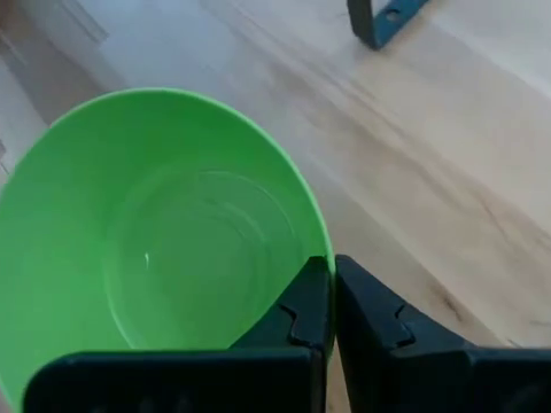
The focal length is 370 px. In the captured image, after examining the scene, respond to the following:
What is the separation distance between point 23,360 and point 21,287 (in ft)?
0.08

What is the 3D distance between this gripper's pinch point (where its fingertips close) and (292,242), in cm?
2.7

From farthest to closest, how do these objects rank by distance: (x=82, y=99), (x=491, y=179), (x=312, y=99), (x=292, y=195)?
1. (x=82, y=99)
2. (x=312, y=99)
3. (x=491, y=179)
4. (x=292, y=195)

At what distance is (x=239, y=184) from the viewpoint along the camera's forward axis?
13.8 centimetres

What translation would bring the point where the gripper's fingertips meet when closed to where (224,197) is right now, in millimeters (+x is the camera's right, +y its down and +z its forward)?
(-36, -22, 32)

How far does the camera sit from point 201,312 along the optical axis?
143 mm

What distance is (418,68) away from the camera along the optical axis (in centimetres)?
17.6

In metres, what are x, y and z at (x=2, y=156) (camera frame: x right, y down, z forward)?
(-0.180, -0.033, 0.254)

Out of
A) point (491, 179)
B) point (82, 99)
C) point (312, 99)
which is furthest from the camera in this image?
point (82, 99)

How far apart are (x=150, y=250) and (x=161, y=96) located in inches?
2.38

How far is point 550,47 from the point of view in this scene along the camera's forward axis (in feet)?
0.52

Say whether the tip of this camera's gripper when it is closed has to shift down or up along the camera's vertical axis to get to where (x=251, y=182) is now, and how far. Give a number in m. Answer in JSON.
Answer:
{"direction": "up", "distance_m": 0.028}

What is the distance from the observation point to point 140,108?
123 millimetres

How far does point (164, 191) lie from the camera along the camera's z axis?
0.475 ft

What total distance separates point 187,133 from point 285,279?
0.06m

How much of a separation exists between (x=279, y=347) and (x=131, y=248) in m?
0.11

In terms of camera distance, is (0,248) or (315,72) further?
(315,72)

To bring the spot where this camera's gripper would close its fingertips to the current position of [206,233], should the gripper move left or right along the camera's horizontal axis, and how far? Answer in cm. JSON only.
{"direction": "left", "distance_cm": 4.3}

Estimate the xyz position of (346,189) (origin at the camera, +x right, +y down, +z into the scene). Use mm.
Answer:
(33, -8, 173)

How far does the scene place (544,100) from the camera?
154 mm

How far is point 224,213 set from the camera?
0.464ft

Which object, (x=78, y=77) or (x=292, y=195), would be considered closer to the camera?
(x=292, y=195)

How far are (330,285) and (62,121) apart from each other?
9.9cm

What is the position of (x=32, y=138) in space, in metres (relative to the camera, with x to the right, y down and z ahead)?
(-0.157, -0.044, 0.249)

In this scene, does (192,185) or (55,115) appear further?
(55,115)

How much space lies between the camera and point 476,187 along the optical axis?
0.508ft
